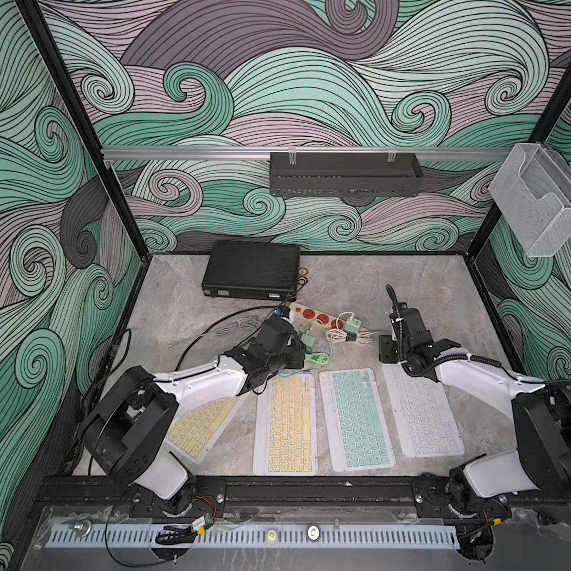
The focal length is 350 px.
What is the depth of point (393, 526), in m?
0.715
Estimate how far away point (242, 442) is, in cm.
82.9
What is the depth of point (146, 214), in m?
1.163
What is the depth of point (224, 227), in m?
1.225
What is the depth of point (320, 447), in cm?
82.0
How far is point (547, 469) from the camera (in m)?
0.440
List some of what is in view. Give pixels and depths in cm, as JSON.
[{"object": "green wireless keyboard", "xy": [359, 436], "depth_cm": 83.2}, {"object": "cream white charging cable", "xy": [371, 323], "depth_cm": 104.3}, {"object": "white slotted cable duct", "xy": [55, 536], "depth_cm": 70.9}]
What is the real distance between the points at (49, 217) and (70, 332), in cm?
29.0
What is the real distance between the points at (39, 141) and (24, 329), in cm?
41.5
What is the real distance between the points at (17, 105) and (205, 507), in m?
0.925
